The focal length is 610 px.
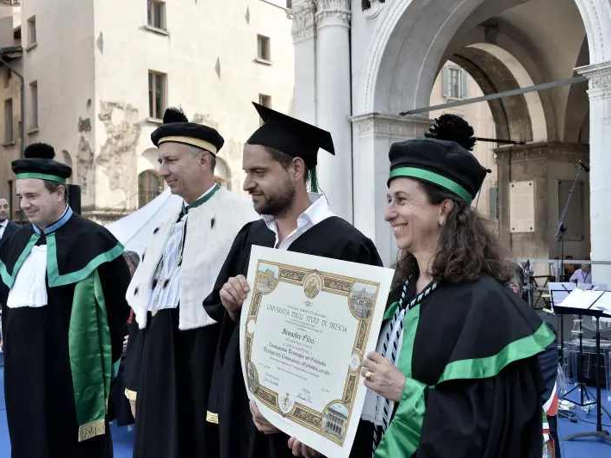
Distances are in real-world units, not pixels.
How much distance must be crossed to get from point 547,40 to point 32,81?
20.0 meters

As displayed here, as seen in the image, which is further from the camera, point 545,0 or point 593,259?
point 545,0

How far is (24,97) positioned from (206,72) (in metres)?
7.69

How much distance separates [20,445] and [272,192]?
2.49 m

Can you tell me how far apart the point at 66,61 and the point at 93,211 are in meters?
6.15

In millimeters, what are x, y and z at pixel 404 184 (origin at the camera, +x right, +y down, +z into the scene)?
(320, -143, 1994)

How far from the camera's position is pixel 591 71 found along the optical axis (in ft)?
25.8

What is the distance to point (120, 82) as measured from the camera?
74.8 ft

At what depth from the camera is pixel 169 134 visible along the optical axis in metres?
3.47

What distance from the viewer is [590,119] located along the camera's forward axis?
807cm

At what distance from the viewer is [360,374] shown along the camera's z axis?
182 cm

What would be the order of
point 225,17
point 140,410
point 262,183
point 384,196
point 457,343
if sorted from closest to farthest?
point 457,343
point 262,183
point 140,410
point 384,196
point 225,17

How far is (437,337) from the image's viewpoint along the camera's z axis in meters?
1.84

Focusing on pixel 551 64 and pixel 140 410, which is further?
pixel 551 64

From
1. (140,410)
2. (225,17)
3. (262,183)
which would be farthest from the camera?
(225,17)

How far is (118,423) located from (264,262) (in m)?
3.97

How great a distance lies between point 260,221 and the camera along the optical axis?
2844mm

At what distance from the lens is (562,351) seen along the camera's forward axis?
776cm

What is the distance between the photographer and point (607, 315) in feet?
18.9

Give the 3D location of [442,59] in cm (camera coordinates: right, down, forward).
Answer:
(298, -369, 1347)

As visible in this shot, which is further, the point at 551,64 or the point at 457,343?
the point at 551,64

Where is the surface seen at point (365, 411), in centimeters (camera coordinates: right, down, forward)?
(20, 62, 209)

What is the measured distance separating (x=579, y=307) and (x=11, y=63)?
26.7 meters
